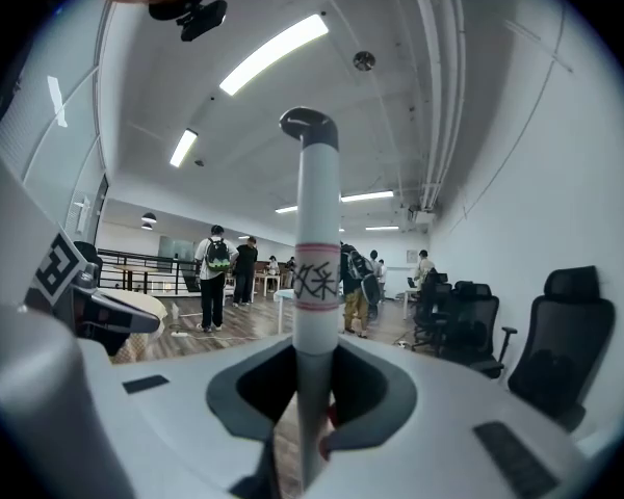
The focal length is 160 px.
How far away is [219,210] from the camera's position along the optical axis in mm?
4423

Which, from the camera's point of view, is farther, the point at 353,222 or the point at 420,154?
the point at 353,222

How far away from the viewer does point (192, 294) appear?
3.835 meters

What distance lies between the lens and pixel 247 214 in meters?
5.252

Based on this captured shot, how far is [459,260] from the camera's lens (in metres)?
2.249

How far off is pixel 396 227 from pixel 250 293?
5.399 metres

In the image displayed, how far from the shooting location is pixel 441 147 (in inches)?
63.84

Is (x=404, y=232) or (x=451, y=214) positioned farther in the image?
(x=404, y=232)

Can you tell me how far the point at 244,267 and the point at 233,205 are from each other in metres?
2.324

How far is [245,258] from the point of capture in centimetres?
370.9

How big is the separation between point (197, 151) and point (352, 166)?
3.777 meters

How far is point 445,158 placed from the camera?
167.6 cm

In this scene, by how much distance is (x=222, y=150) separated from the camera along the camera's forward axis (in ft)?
10.100

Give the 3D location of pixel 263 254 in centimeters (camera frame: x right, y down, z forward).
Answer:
(-211.6, 19.8, 671.6)

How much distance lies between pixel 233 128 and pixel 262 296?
4.851 m

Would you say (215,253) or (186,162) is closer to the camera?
(215,253)

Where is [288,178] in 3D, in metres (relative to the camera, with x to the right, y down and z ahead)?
(-0.652, -1.975, 4.142)
